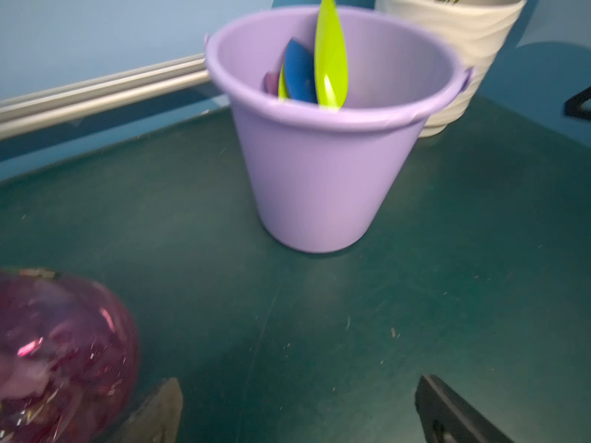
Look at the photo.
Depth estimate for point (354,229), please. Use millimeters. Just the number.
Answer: 267
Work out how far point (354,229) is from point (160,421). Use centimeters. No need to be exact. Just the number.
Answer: 23
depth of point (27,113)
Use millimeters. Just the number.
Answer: 329
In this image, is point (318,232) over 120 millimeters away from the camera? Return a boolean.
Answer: true
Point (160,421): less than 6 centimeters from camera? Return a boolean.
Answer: false
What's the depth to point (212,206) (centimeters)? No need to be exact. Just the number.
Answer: 34
